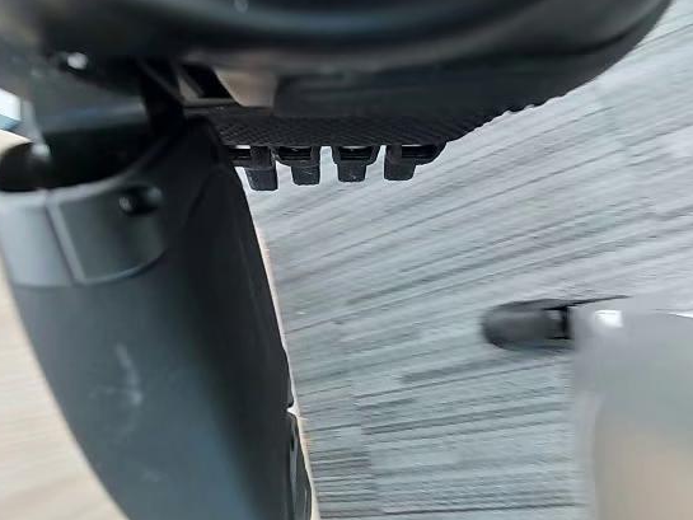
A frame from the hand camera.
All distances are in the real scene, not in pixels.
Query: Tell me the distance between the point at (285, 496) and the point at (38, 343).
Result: 0.052 m
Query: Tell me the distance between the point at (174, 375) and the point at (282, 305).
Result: 0.708 m
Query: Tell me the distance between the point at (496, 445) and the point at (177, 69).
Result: 0.642 m
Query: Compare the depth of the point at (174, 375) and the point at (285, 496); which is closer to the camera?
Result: the point at (174, 375)
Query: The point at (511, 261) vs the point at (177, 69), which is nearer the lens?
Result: the point at (177, 69)
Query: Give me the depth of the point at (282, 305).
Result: 0.749 m
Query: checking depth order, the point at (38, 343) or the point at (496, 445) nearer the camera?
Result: the point at (38, 343)
